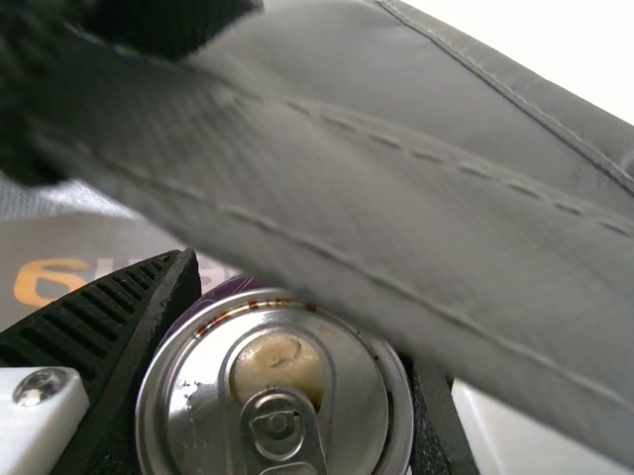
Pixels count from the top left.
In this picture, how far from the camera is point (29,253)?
~0.259 m
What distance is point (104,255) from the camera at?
~0.266 m
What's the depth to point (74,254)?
~0.264 m
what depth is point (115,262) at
~0.264 m
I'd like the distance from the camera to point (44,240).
~0.266 m
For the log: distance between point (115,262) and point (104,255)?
~0.010 m
